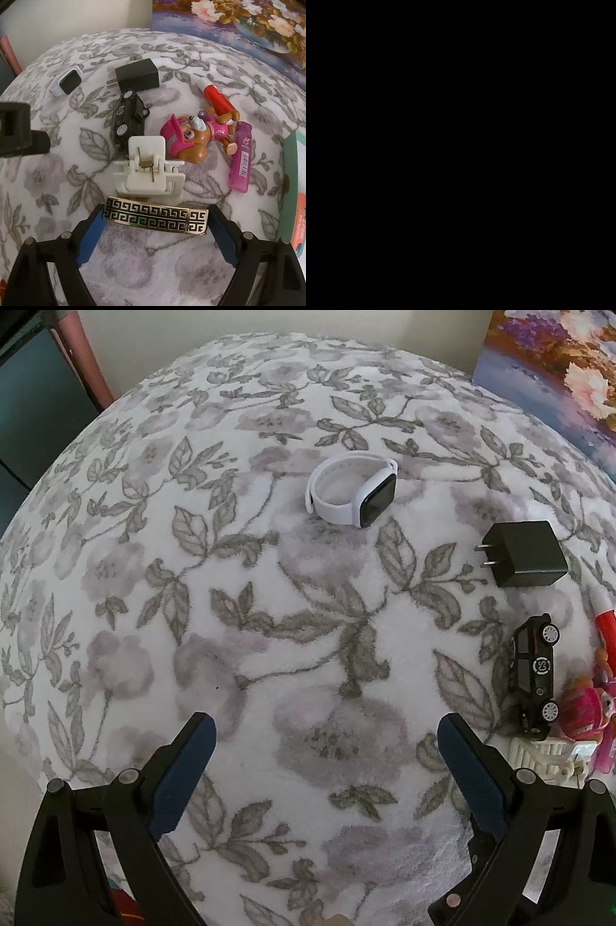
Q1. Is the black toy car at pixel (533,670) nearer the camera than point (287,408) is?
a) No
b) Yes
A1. b)

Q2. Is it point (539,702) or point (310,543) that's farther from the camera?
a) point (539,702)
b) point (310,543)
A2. b)

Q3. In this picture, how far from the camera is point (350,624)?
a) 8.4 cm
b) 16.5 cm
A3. b)

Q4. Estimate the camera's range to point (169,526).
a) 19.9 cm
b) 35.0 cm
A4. a)

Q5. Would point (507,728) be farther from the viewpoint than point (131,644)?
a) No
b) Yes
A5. a)

